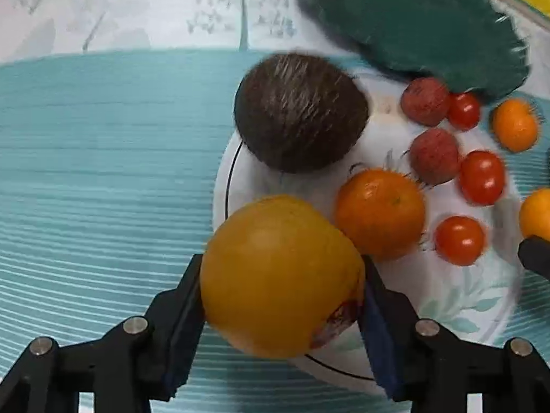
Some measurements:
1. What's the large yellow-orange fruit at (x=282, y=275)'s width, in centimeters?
4.9 centimeters
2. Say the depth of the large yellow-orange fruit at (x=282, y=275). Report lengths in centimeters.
8.5 centimeters
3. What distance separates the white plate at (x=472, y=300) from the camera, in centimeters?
15.8 centimeters
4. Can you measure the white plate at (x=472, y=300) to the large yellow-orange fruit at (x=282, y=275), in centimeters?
14.0 centimeters
